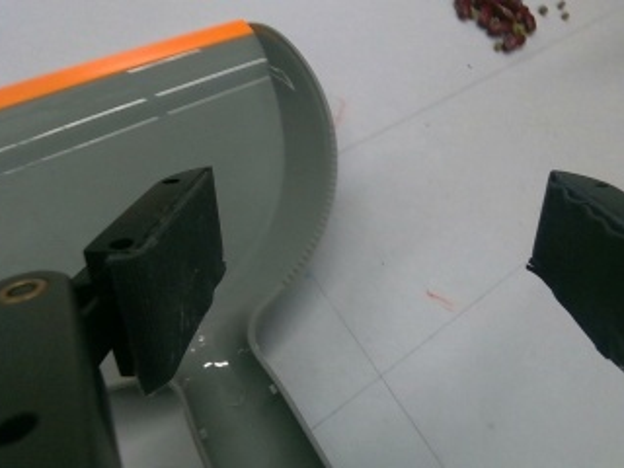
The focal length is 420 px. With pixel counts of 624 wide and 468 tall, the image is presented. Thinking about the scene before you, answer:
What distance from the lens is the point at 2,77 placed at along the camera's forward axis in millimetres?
200

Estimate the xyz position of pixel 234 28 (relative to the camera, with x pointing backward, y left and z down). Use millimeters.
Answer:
(-220, 39, -105)

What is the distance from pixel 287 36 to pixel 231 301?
0.473 ft

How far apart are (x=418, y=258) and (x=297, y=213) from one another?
5.7cm

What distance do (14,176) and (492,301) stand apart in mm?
205

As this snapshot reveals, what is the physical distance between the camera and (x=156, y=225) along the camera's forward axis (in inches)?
3.18

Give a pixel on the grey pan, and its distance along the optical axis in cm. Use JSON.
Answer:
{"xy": [137, 164], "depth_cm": 19.0}

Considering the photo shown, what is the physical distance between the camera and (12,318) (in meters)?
0.07

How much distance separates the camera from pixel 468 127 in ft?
0.70

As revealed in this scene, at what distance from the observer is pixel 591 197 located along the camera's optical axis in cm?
8.2

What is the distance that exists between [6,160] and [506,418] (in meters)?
0.23

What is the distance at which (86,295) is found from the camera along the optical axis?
0.07 metres

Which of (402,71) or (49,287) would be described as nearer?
(49,287)

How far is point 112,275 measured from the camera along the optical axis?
72 mm

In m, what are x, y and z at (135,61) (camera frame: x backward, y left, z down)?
(-0.209, 0.083, -0.082)

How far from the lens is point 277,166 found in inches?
7.71

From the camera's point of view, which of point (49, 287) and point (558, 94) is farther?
point (558, 94)

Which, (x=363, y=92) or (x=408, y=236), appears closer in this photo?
(x=408, y=236)
